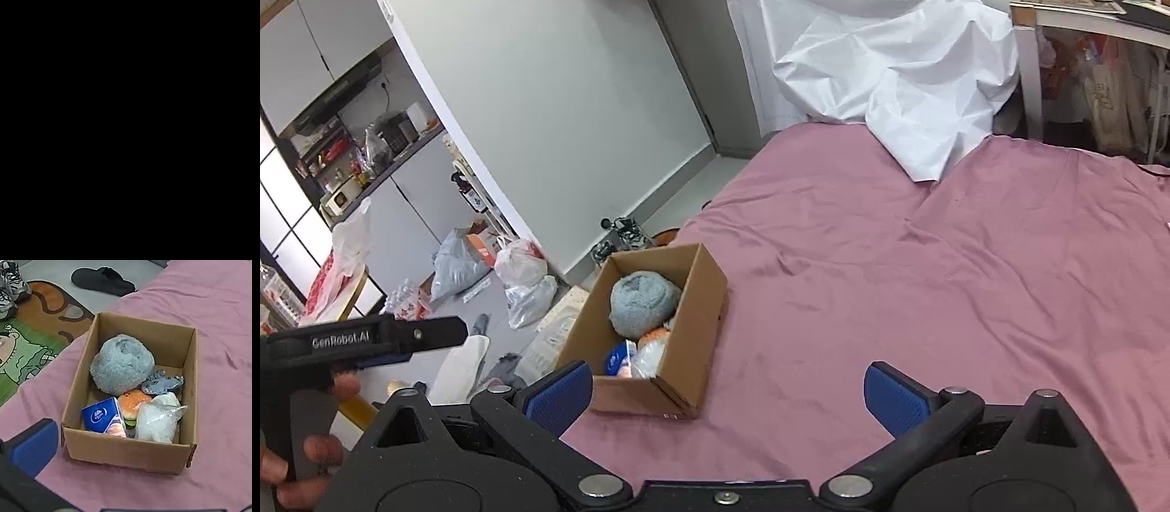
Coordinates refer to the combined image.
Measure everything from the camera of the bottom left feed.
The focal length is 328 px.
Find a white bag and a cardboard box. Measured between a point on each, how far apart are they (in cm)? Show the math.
White bag: at (160, 423), depth ≈ 38.8 cm
Cardboard box: at (129, 448), depth ≈ 35.6 cm
Gap in the image plane ≈ 4.1 cm
Depth gap = 38.8 − 35.6 = 3.2 cm
Distance = √(gap in the image plane² + depth gap²) = √(4.1² + 3.2²) = 5.2 cm
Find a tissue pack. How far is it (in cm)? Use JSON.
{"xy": [103, 415], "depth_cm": 42.4}
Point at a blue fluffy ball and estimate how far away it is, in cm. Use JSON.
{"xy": [122, 363], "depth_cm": 44.2}
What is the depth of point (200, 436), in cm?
46.3
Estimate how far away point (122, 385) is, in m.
0.45
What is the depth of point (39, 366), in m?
1.06
